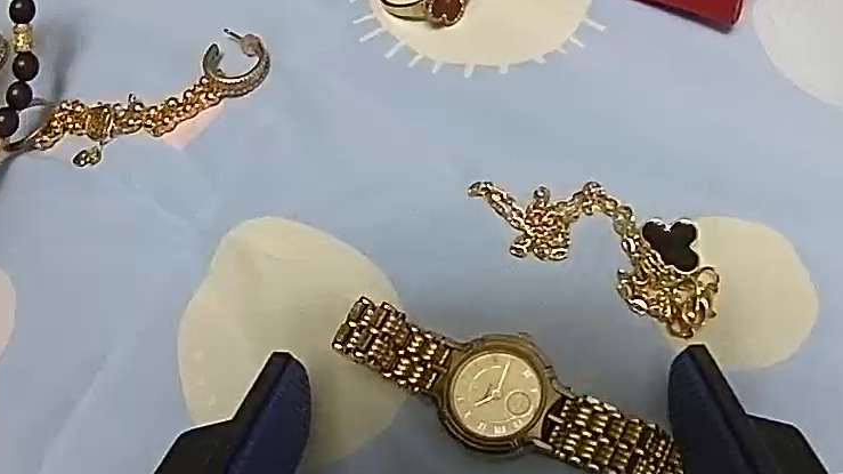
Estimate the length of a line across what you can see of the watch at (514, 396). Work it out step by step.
Real size ≈ 2.1 cm
Endpoints: (499, 452), (531, 341)
Size in the image = sqrt((531 - 499)^2 + (452 - 341)^2) = 116 px
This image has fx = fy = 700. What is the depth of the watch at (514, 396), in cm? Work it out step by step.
Depth = focal length * real size / size in the image = 700 * 2.1 / 116 = 12.7 cm
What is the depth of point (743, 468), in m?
0.083
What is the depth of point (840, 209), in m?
0.139
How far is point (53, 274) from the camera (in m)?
0.146
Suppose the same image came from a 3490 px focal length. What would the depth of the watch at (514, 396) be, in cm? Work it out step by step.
Depth = focal length * real size / size in the image = 3490 * 2.1 / 116 = 63.2 cm
